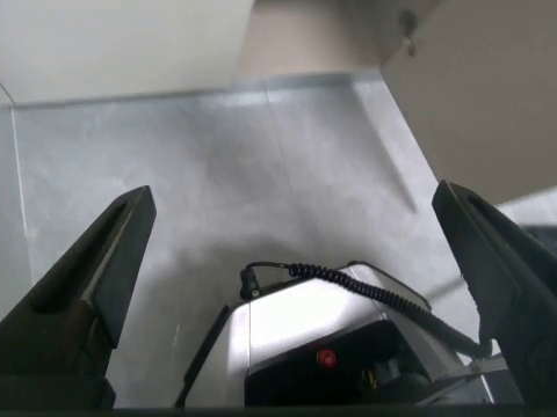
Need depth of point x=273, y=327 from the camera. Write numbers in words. fifty-six centimetres
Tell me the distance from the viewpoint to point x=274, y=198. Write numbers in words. eighty-eight centimetres
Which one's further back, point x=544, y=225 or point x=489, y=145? point x=544, y=225
